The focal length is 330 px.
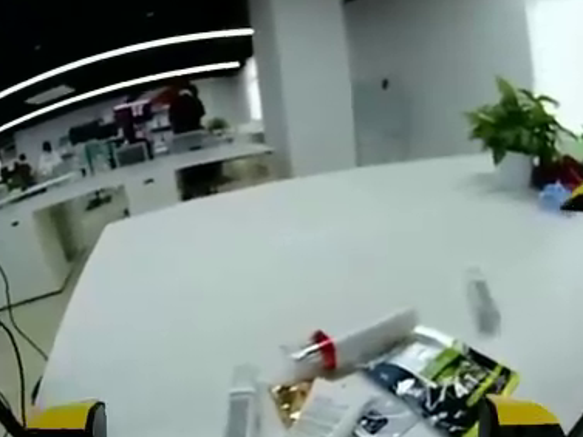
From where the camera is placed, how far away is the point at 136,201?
86.84 inches

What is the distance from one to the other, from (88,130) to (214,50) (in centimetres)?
244.7

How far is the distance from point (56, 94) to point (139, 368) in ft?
19.148

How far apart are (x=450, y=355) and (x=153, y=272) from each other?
549mm

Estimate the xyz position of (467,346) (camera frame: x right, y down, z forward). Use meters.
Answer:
(0.208, 0.142, 0.321)

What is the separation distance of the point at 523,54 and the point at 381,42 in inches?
60.55

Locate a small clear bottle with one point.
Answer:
(481,300)

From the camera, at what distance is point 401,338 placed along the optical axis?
0.355m

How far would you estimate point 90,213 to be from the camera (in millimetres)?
3904

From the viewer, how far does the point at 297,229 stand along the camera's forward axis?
0.741 metres

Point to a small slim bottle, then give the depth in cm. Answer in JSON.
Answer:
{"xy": [242, 416], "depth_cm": 24.7}

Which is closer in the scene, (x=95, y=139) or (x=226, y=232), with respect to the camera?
(x=226, y=232)

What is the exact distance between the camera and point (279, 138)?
115.66 inches

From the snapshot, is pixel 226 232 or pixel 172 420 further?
pixel 226 232

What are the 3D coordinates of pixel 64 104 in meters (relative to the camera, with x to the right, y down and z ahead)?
(-3.757, -2.089, 4.316)

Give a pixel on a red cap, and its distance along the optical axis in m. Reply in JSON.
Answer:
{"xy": [323, 349], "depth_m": 0.318}

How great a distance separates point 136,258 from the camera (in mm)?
696

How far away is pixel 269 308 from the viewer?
0.458 metres

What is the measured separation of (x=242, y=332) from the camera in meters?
0.407

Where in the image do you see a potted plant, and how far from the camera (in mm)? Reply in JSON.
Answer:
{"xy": [518, 124], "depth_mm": 859}

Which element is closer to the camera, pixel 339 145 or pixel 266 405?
pixel 266 405
